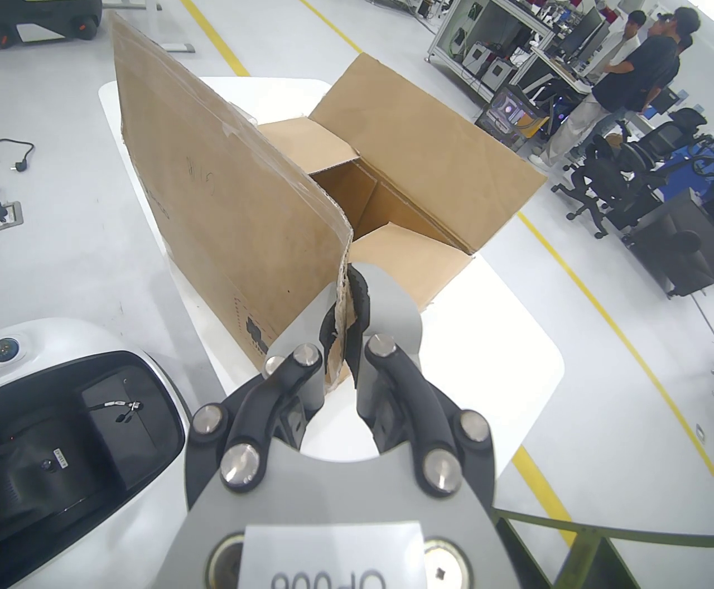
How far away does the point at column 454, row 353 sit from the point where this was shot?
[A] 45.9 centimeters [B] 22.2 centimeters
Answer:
[A]
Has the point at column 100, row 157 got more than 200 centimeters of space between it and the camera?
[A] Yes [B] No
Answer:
[B]
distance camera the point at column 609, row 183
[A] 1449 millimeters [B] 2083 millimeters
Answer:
[B]
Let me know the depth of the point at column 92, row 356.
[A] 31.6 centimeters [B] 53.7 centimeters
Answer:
[B]
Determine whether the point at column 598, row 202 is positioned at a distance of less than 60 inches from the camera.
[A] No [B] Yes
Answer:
[A]
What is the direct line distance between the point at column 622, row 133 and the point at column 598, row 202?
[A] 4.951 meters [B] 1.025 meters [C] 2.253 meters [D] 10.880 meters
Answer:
[B]
